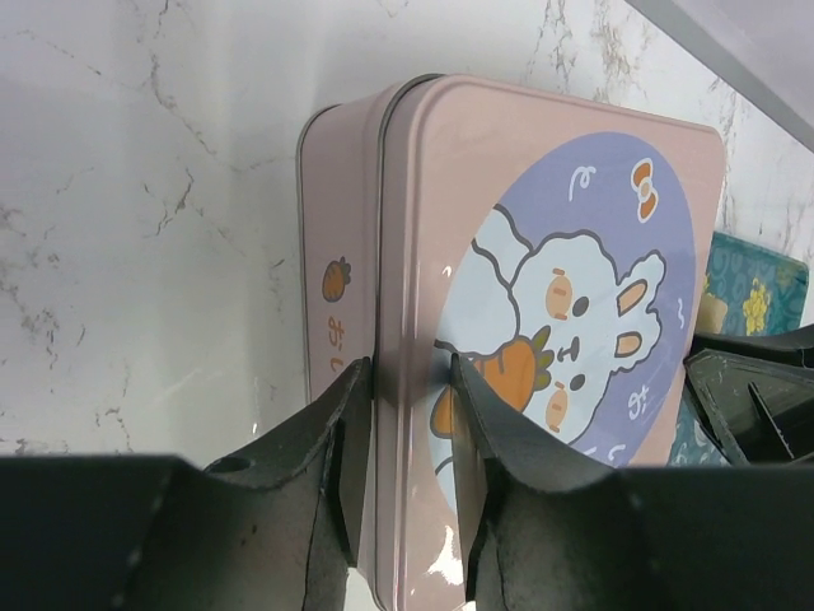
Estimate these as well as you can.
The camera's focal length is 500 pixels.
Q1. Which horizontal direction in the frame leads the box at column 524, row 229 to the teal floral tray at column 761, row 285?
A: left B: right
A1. B

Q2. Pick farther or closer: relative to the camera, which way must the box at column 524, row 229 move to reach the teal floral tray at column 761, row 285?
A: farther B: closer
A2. A

